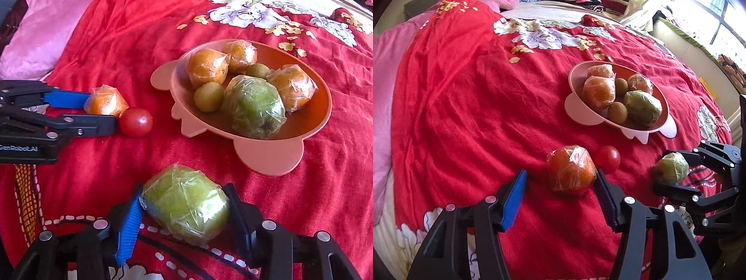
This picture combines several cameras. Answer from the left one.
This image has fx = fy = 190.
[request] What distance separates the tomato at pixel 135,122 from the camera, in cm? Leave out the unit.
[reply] 15.3
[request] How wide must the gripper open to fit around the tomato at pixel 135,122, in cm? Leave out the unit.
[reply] 3.0
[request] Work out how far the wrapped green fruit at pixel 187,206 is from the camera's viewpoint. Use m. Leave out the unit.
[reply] 0.089
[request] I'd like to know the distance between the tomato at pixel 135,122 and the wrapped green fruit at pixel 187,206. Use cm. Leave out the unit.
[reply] 8.8
